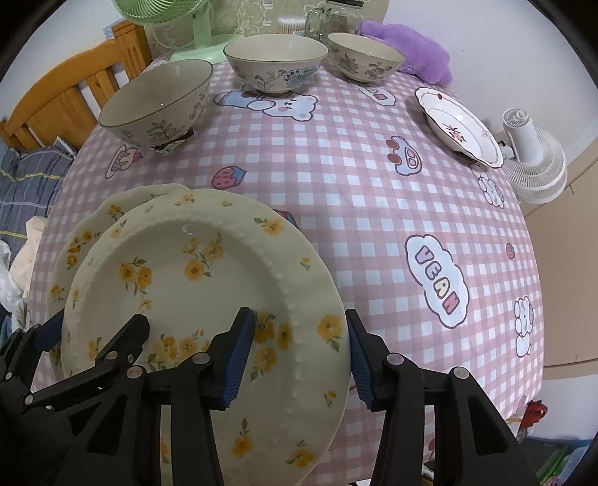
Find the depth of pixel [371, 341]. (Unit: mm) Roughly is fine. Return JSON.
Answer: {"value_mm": 89}
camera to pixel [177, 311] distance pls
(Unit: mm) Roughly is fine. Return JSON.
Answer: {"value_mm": 133}
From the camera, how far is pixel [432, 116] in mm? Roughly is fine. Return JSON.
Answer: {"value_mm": 268}
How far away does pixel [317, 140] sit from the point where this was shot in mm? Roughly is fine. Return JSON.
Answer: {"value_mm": 222}
